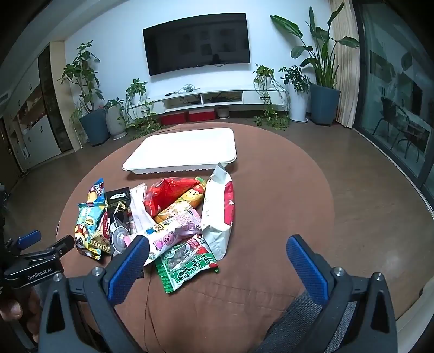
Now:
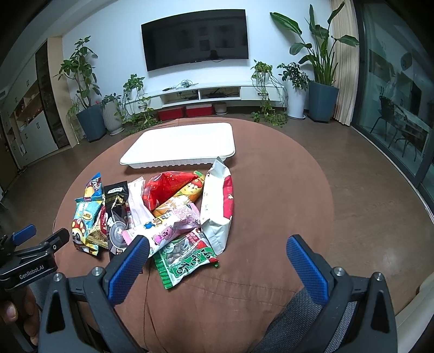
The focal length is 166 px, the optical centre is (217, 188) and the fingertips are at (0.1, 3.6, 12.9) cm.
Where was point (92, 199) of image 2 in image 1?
[94, 205]
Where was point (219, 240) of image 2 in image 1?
[219, 245]
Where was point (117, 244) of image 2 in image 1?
[119, 249]
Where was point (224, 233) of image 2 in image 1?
[224, 239]
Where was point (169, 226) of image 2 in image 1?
[170, 232]
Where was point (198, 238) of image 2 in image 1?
[199, 244]
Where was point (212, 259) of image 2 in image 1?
[213, 265]
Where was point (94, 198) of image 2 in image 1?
[97, 204]
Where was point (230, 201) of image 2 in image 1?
[231, 206]
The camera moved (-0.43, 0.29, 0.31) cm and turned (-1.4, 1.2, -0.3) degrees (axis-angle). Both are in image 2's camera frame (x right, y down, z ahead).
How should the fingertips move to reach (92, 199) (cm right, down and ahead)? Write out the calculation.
Match in image 1: (94, 205)
Lens distortion: too large to triangulate
Depth ≈ 23.4 cm
Right of the camera ≈ -22.4 cm
Down from the camera ≈ 2.1 cm
Offset = (right, down, depth) − fingertips = (-22.4, 2.1, 23.4) − (0.1, 3.6, 12.9) = (-22.5, -1.5, 10.5) cm
If I closed now, would that point be between the fingertips? no
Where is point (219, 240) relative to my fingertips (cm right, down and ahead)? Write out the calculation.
Match in image 1: (219, 245)
Lens distortion: small
With the camera's turn undone = (219, 245) rotated by (1.4, -1.2, 0.3) degrees = (215, 241)
Parallax in x = 215 − 219 = -4 px, too small to triangulate
Depth ≈ 21.2 cm
Right of the camera ≈ 0.2 cm
Down from the camera ≈ 6.8 cm
Offset = (right, down, depth) − fingertips = (0.2, 6.8, 21.2) − (0.1, 3.6, 12.9) = (0.1, 3.2, 8.3) cm
If I closed now, would that point be between the fingertips? no
